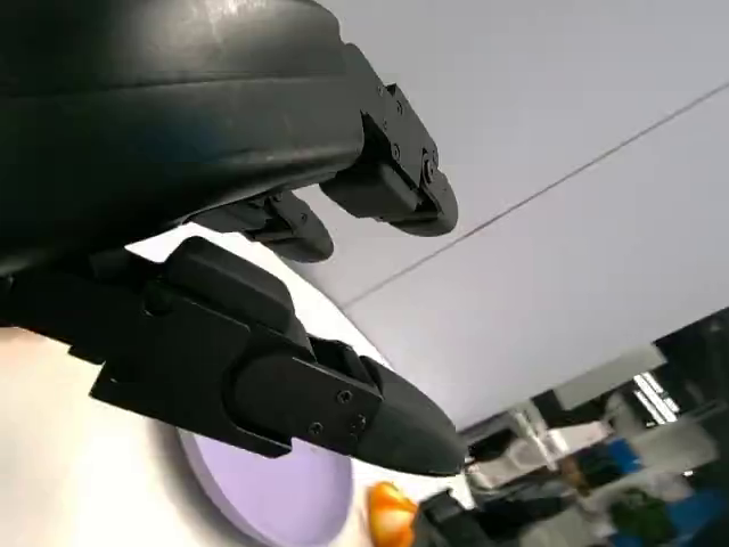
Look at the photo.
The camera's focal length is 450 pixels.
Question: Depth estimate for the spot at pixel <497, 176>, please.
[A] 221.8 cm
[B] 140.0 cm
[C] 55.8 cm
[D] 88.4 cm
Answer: [C] 55.8 cm

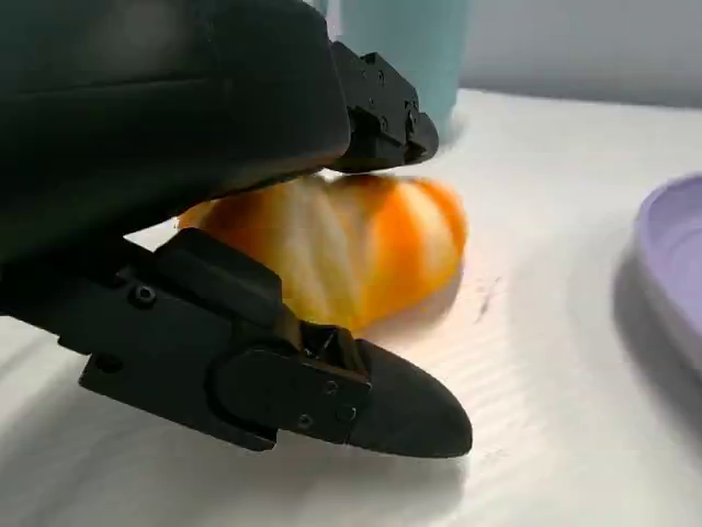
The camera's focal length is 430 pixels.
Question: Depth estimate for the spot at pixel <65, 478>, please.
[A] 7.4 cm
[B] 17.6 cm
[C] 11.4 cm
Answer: [C] 11.4 cm

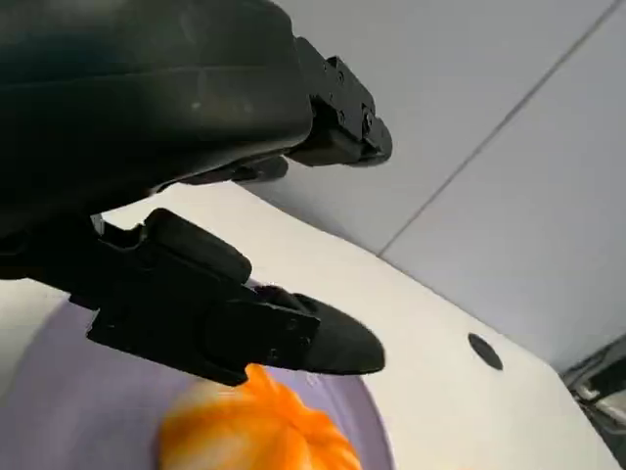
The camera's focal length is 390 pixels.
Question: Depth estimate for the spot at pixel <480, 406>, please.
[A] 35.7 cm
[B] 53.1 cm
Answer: [A] 35.7 cm

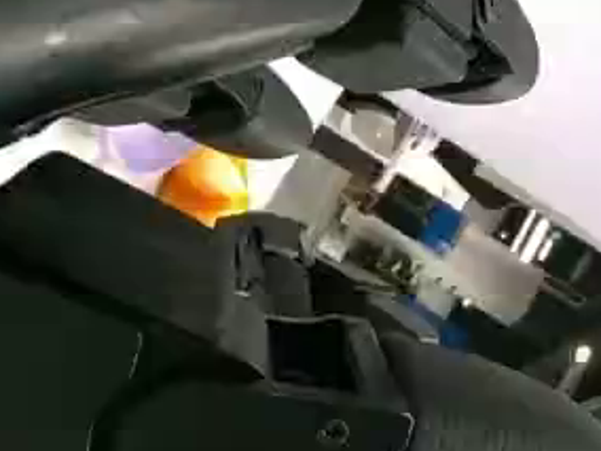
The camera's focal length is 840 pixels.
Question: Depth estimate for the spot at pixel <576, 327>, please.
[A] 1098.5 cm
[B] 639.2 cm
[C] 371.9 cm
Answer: [C] 371.9 cm

